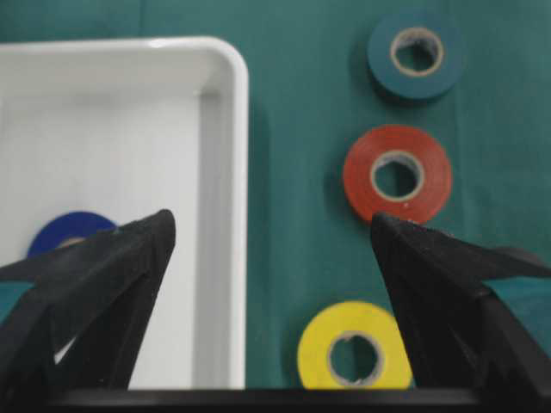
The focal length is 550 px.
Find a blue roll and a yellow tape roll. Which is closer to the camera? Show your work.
Blue roll: at (425, 29), depth: about 40.4 cm
Yellow tape roll: at (345, 320), depth: about 36.4 cm
Comparison: 36.4 < 40.4
Closer: yellow tape roll
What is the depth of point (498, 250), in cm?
36.7
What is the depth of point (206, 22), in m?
0.438
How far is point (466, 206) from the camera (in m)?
0.394
